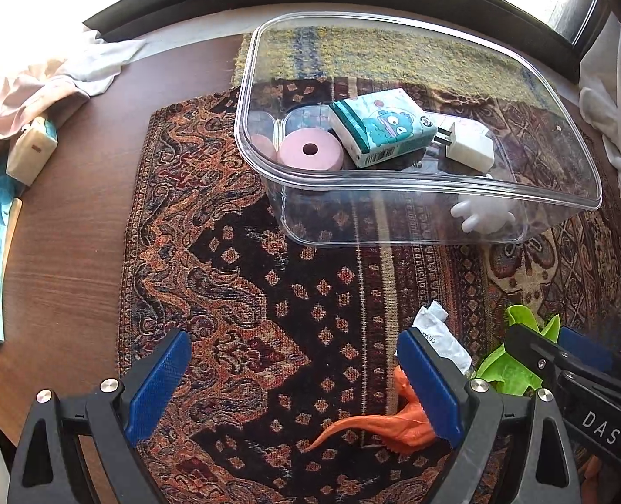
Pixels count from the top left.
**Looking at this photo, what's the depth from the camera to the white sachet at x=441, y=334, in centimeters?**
About 16.2 centimeters.

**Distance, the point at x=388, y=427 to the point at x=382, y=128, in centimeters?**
About 21.7 centimeters.

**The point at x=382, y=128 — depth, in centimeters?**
About 19.2 centimeters.

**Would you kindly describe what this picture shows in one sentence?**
A robot gripper is over a patterned rug on a wooden surface, with a clear plastic bin holding a few small items and some orange, white and green objects lying near the gripper's jaws.

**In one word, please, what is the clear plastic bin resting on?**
Rug

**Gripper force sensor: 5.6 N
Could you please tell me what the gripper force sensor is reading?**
It reads 5.6 N.

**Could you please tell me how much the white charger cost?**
I'm sorry, but I can't tell its price from a photo.

